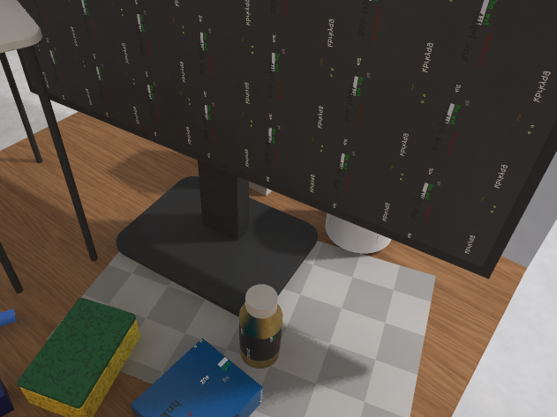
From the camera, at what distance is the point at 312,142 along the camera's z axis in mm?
457

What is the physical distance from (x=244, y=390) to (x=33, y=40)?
35.3cm

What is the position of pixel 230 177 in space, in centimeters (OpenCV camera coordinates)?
(-5.4, -3.5, 55.9)

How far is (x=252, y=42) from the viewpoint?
0.42 metres

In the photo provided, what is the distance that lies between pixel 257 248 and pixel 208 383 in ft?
0.65

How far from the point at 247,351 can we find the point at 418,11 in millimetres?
338

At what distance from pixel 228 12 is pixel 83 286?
354 mm

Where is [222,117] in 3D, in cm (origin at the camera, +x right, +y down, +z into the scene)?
(-5.7, -9.1, 49.6)

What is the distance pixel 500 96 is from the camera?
35.0 centimetres

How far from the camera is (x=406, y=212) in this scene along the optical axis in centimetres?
45.1

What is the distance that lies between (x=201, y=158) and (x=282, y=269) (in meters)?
0.16

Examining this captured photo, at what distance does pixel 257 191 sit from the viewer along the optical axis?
712 millimetres

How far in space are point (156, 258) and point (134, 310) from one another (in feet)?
0.23

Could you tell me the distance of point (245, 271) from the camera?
0.59 meters

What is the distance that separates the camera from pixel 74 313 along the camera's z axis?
1.631 feet

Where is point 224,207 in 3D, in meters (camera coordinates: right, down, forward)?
(-0.066, -0.001, 0.597)

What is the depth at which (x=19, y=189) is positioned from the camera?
2.266ft

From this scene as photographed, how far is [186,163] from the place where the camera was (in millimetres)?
753
